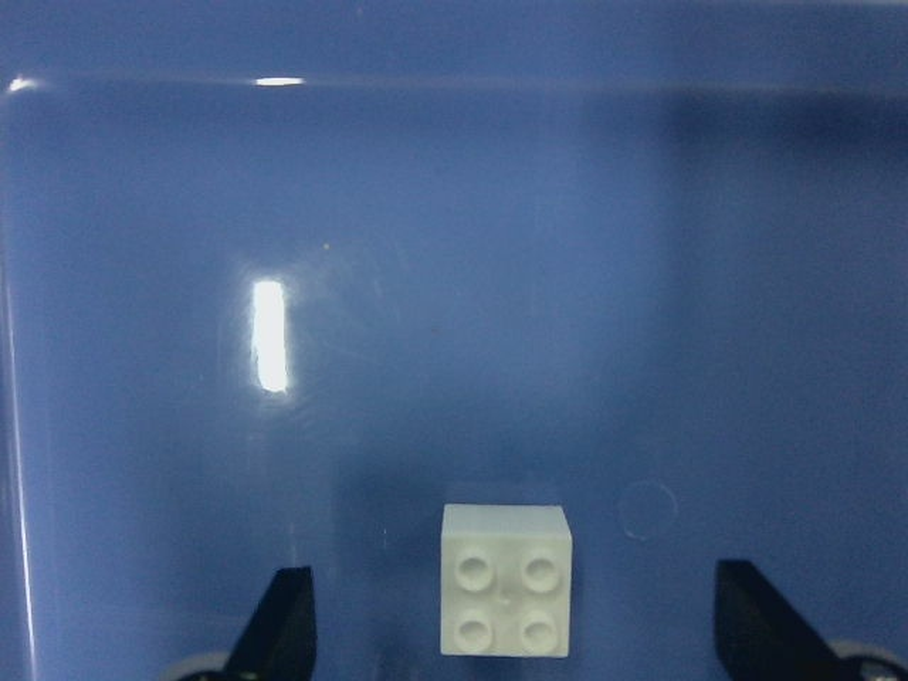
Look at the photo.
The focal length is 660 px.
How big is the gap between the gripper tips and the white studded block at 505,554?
It measures 0.6 centimeters.
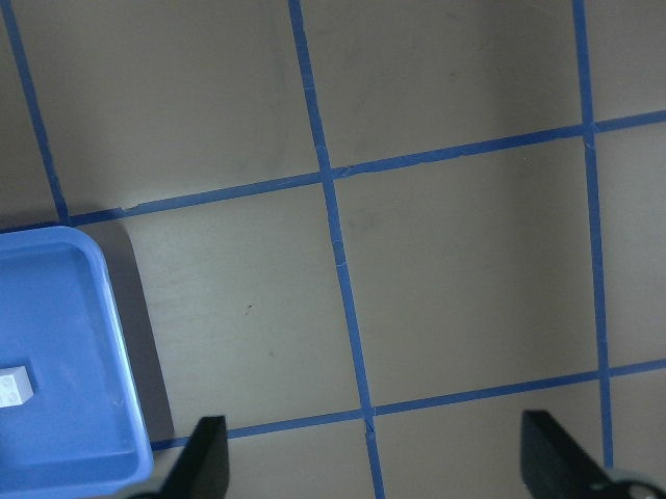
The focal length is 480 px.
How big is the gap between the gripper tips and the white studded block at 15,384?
It measures 44.0 centimeters.
